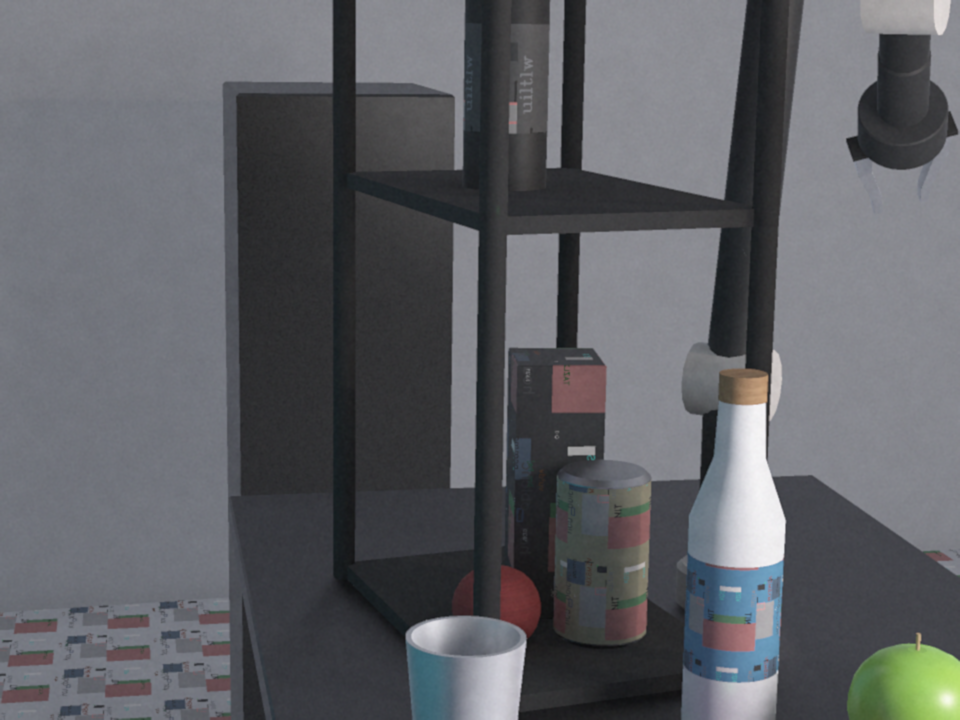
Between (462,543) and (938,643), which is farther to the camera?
(462,543)

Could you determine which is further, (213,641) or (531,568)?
(213,641)

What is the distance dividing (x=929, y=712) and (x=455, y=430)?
2.67m

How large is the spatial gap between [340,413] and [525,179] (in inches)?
10.50

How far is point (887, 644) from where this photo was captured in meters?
1.30

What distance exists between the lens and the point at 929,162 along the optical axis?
166.6cm

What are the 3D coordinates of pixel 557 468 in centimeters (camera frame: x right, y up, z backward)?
(5.6, -7.8, -128.6)

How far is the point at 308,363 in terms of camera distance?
2.46 meters

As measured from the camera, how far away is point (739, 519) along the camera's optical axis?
43.12 inches

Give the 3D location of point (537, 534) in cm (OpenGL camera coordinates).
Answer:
(4.2, -12.7, -129.5)

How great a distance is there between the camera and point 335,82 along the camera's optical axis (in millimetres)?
1354

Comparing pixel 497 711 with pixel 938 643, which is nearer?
pixel 497 711

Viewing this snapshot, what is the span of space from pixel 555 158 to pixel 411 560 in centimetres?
227.1

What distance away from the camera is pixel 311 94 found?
2.39 m

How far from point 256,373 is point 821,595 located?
1.20 meters

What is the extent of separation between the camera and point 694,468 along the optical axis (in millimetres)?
3840

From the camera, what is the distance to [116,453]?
3522 millimetres
